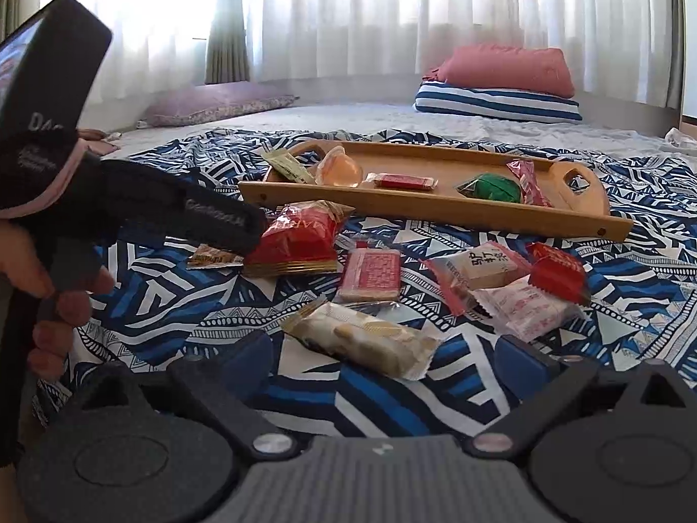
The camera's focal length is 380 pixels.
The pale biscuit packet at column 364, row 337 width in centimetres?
2.4 centimetres

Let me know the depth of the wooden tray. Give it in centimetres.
31.9 centimetres

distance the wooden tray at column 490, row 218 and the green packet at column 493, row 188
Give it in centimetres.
4.2 centimetres

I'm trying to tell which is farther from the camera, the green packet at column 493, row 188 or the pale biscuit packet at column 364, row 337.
the green packet

